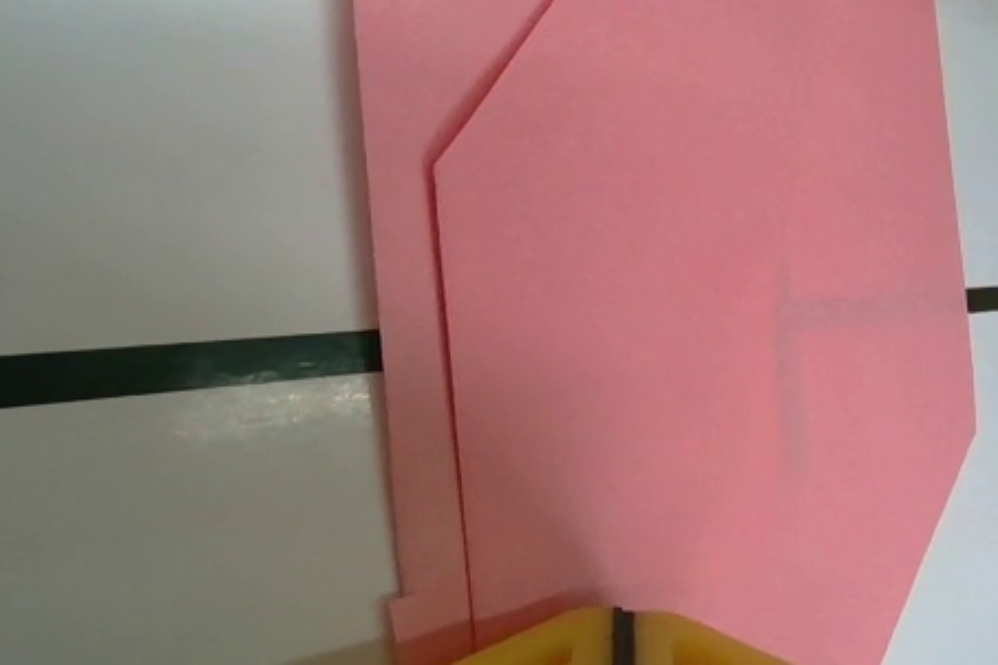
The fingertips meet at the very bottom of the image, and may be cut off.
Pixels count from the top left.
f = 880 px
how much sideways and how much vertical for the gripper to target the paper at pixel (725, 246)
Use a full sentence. The alignment correction needed for the paper at pixel (725, 246) in the gripper frame is 13 millimeters right and 34 millimeters up.
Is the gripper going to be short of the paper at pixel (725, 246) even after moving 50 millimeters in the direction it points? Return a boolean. False
